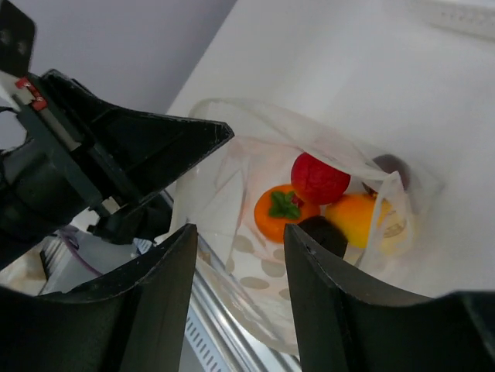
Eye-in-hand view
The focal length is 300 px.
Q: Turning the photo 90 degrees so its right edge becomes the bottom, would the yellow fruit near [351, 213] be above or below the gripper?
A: below
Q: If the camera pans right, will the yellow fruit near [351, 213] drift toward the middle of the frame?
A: yes
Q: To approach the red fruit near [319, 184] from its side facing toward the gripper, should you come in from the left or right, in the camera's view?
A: left
